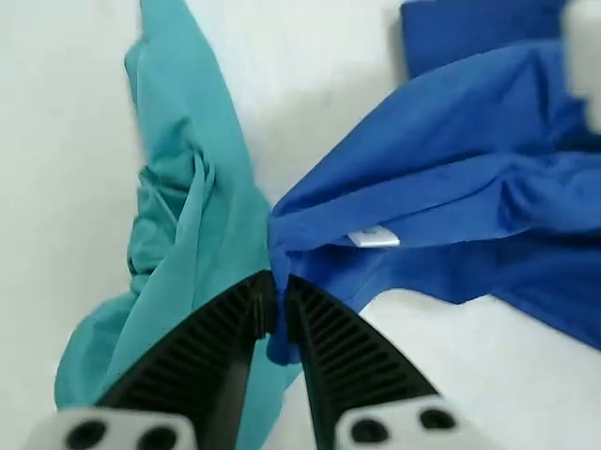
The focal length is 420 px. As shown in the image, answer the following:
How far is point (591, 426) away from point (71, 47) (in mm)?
389

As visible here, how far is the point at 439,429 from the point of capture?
7.4cm

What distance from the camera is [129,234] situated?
0.935ft

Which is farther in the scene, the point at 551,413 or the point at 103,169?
the point at 103,169

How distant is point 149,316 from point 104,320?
35 millimetres

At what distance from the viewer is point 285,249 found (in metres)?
0.138

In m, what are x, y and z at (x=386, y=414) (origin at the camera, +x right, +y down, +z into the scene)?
(0.015, 0.034, 0.075)

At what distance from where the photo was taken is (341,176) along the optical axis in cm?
15.2

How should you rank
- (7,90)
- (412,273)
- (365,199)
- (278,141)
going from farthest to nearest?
(7,90) > (278,141) > (412,273) > (365,199)

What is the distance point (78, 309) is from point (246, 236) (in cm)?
15.9

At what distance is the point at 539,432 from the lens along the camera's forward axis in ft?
0.741

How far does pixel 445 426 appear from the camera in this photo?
0.075 metres

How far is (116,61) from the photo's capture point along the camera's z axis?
0.930 ft

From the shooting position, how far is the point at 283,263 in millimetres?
136

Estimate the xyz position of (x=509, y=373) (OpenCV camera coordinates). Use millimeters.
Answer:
(112, 80, 228)

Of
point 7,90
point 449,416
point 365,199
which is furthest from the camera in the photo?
point 7,90

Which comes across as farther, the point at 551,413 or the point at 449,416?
the point at 551,413

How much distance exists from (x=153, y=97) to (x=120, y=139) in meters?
0.068

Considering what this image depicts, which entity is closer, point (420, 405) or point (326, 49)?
point (420, 405)

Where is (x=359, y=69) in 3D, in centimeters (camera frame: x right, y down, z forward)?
(3.3, -8.8, 24.2)

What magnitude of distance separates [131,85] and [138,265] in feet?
0.395

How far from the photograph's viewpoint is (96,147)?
29.0cm

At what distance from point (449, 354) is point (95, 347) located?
184 mm
